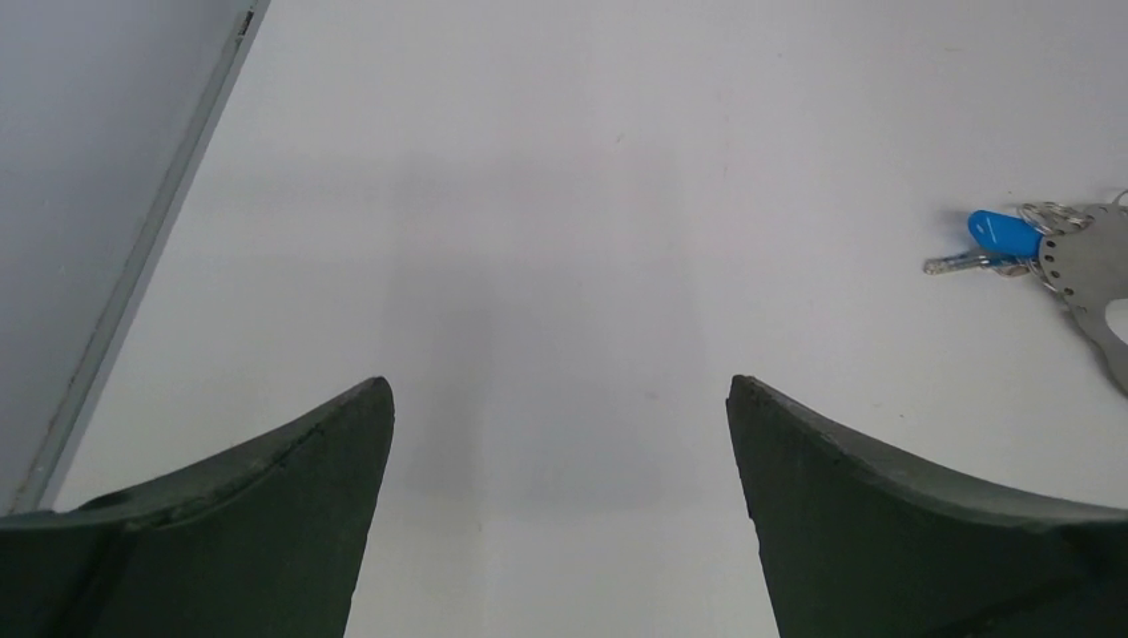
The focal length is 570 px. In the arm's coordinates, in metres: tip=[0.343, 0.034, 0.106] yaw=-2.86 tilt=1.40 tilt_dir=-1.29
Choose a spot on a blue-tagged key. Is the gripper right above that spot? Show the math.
Blue-tagged key: at (1004, 235)
Going straight down, the gripper lands at: (573, 483)
Error right in the picture: about 0.212 m
Error up in the picture: about 0.111 m
Picture right, in the arm's axes = (cos(yaw), sin(yaw)) = (cos(-2.86), sin(-2.86)) = (-0.961, -0.278)
Picture up, in the arm's axes = (-sin(yaw), cos(yaw)) = (0.278, -0.961)
Move = error right * picture right + error up * picture up = 0.212 * (-0.961, -0.278) + 0.111 * (0.278, -0.961) = (-0.173, -0.166) m
Target = tip + move = (0.343, 0.034) + (-0.173, -0.166) = (0.170, -0.132) m
Length of the move = sqrt((-0.173)^2 + (-0.166)^2) = 0.240 m
Lined up (within 0.02 m)? 0.240 >= 0.02, so no
